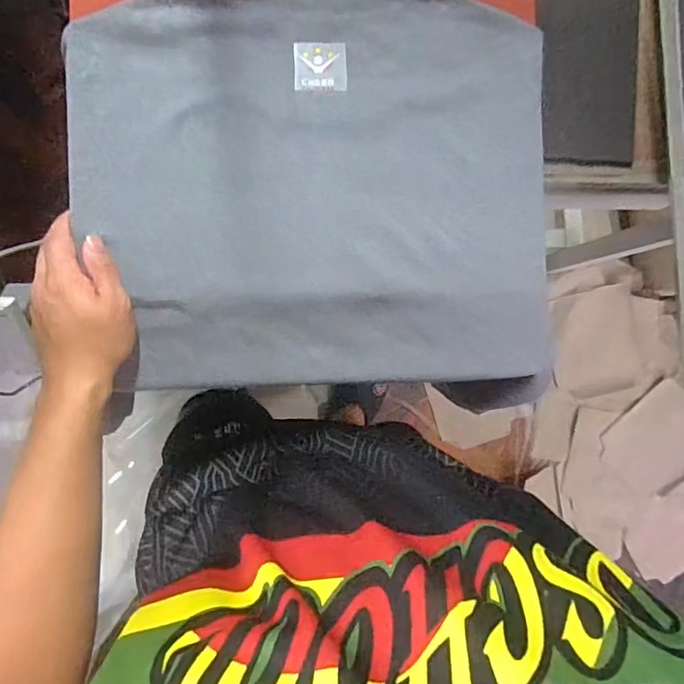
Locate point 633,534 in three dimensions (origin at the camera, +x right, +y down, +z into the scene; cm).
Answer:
(79.7, 52.5, 151.5)

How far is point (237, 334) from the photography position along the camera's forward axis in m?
0.437

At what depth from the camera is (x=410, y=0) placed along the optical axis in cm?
43.9

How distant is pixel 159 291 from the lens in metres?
0.419

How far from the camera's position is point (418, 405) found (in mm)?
1345

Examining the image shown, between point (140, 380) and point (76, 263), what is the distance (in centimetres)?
10.8

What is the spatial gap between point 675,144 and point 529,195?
18.2 centimetres

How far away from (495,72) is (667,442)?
1.317 metres

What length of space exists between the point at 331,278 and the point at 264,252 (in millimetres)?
60

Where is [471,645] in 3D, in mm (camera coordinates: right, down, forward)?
(49, 116, 210)

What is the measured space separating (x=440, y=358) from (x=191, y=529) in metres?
0.251

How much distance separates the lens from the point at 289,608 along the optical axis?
0.226 metres

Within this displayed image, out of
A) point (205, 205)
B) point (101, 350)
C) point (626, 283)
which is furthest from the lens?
point (626, 283)

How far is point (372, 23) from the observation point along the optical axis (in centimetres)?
43.6

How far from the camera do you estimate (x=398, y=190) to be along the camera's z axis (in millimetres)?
447

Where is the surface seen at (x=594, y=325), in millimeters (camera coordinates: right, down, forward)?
(649, -46, 1396)

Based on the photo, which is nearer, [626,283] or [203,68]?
[203,68]

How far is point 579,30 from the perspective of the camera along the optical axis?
985 millimetres

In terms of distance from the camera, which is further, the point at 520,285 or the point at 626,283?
the point at 626,283

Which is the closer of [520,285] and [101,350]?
[101,350]

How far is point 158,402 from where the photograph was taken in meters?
1.097

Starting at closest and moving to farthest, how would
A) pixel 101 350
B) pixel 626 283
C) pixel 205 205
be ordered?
pixel 101 350 → pixel 205 205 → pixel 626 283

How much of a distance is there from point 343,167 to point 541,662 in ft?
1.194
